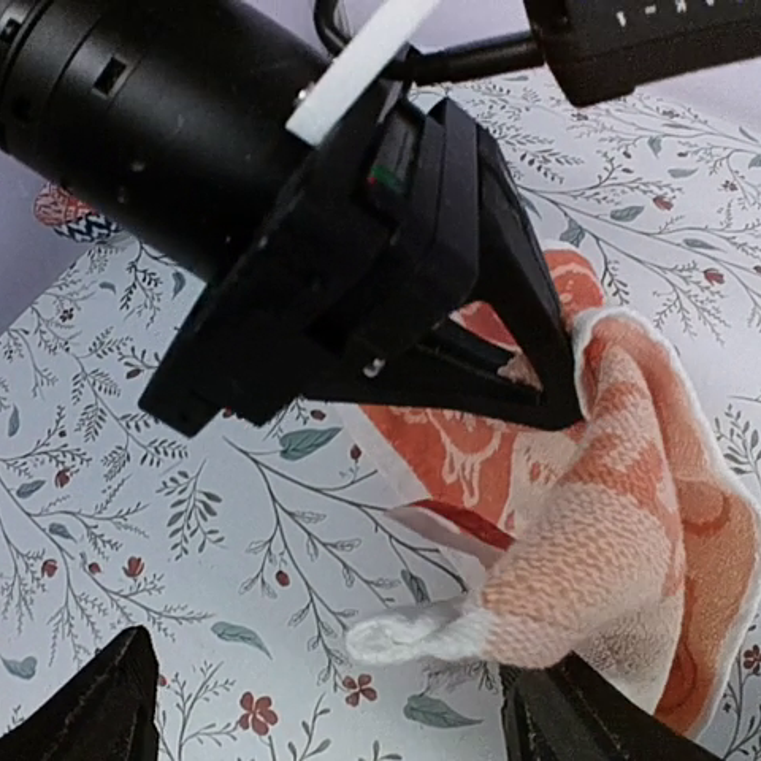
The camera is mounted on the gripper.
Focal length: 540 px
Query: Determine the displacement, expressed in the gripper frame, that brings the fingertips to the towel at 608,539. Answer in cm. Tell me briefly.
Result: Roughly 4.0 cm to the right, 3.6 cm up and 1.0 cm back.
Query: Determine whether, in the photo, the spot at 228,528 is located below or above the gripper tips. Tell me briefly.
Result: In the photo, the spot at 228,528 is above the gripper tips.
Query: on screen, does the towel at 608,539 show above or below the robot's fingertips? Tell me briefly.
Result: In the camera image, the towel at 608,539 is above the robot's fingertips.
